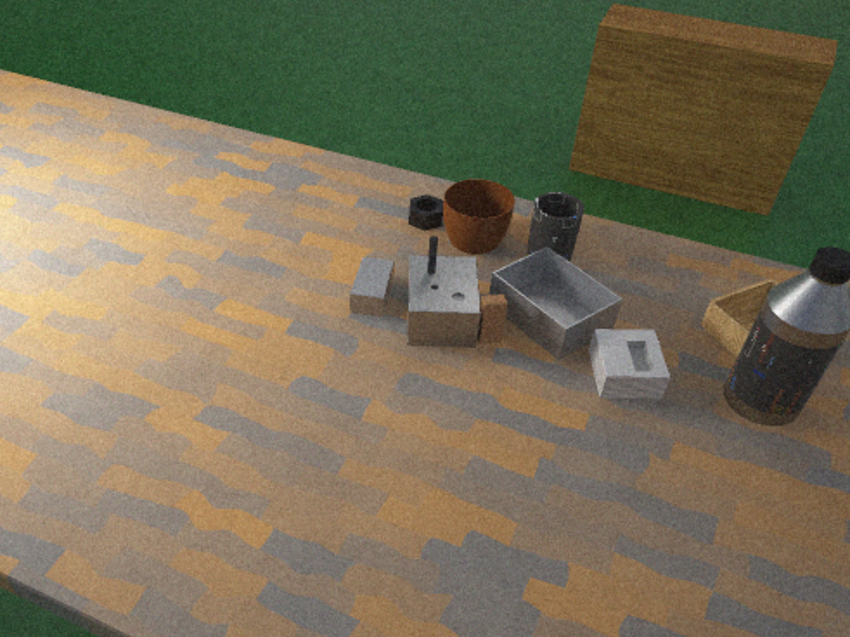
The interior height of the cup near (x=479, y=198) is 1.8 inches.
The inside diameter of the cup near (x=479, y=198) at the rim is 2.9 inches.
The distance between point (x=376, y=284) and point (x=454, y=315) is 3.8 inches.
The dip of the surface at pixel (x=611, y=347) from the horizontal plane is 0 degrees.
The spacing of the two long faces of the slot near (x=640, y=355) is 0.7 inches.
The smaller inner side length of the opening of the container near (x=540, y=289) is 2.8 inches.
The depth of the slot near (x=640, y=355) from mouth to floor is 0.4 inches.
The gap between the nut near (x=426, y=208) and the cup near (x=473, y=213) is 0.3 inches.
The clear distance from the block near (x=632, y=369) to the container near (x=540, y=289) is 0.3 inches.
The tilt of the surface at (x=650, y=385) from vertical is 2 degrees.
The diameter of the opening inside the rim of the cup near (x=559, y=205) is 1.7 inches.
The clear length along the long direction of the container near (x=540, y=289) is 3.9 inches.
